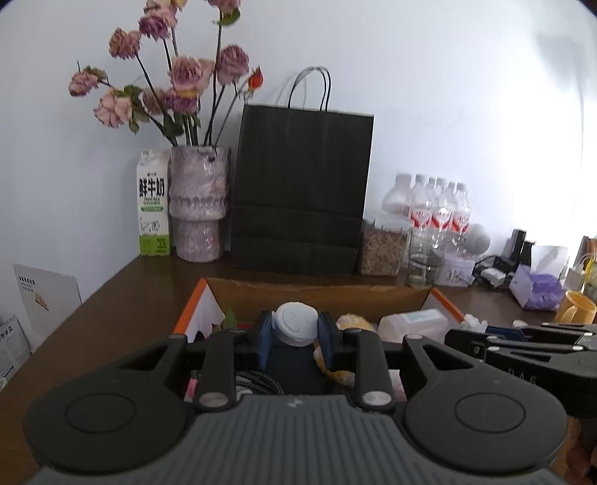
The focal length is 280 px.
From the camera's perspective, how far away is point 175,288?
45.9 centimetres

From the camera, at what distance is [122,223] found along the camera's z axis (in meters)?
0.654

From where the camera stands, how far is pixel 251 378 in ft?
0.805

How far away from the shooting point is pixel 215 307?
35.3 centimetres

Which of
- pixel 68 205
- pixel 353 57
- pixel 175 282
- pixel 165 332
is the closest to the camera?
pixel 165 332

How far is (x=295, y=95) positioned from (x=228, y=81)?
19.9cm

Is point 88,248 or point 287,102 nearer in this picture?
point 287,102

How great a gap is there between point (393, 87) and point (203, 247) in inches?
22.50

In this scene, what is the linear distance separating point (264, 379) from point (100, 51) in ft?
2.916

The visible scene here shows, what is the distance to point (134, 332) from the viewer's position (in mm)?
329

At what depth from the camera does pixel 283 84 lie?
1.806 feet

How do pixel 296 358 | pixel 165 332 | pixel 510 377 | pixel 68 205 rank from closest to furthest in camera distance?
pixel 510 377 → pixel 296 358 → pixel 165 332 → pixel 68 205

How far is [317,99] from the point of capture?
564 mm

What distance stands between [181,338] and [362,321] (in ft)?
0.839

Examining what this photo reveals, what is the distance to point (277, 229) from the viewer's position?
0.551 meters

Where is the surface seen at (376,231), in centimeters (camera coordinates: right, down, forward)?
(16.5, -3.7, 55.3)

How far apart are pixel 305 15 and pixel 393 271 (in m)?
0.639

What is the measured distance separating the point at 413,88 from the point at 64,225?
3.493 ft

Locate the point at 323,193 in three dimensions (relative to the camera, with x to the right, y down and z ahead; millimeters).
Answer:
(53, -108, 528)

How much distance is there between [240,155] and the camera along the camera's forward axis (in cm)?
50.6

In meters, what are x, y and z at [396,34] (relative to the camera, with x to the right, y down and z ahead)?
(0.247, -0.525, 0.495)

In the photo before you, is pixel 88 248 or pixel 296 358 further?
pixel 88 248
